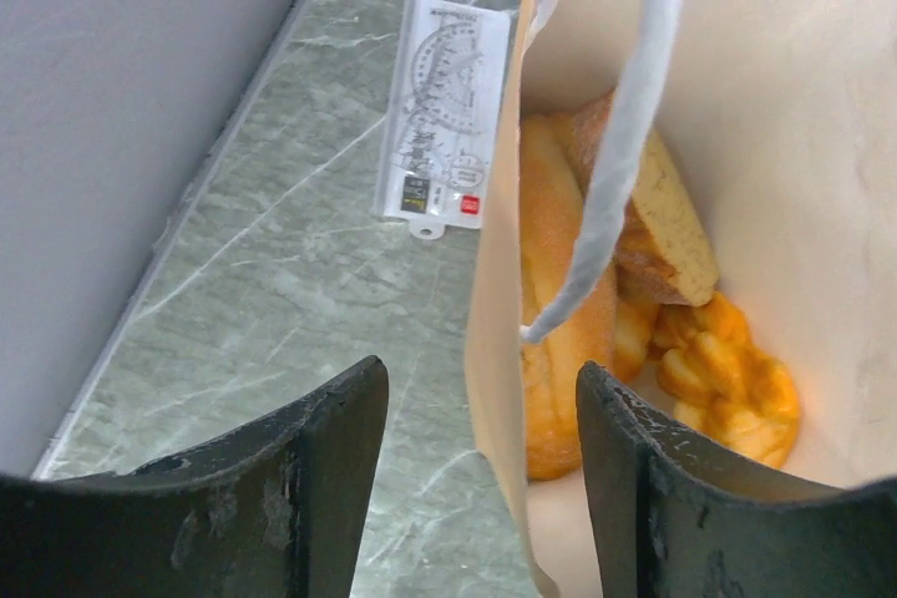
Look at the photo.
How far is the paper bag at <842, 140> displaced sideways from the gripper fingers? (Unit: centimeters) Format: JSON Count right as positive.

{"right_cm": 13.7}

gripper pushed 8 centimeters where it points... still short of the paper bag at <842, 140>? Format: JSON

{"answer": true}

